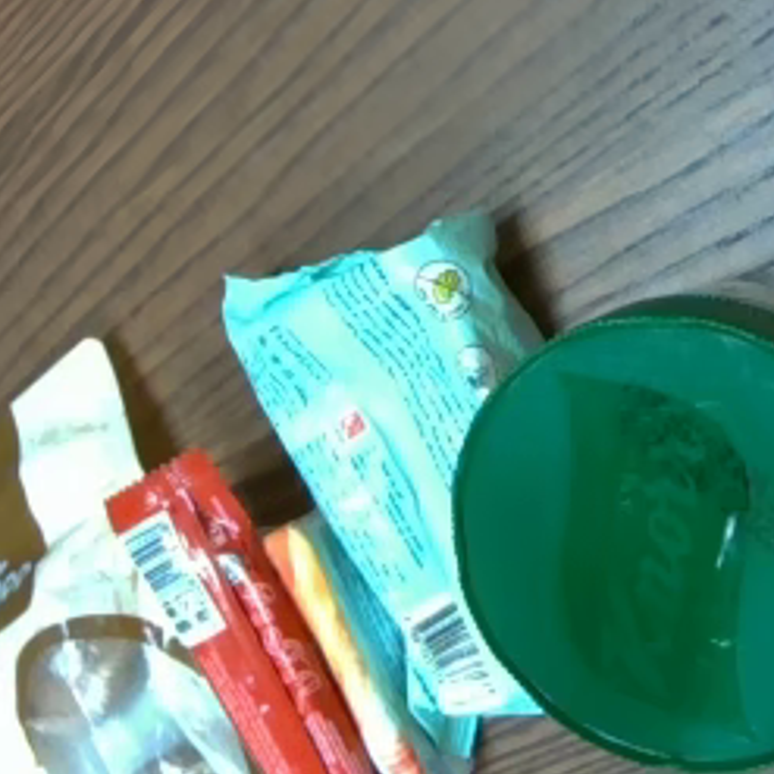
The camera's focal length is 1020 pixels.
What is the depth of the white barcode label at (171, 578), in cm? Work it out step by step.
True span ~ 3.1 cm
Edges: (145, 525), (202, 640)
Apparent span = sqrt((202 - 145)**2 + (640 - 525)**2) = 128 px
Distance from the camera = focal length * true span / apparent span = 1020 * 3.1 / 128 = 24.7 cm
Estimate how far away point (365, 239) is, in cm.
25.7
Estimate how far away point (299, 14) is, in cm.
25.9
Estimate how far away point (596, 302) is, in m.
0.229
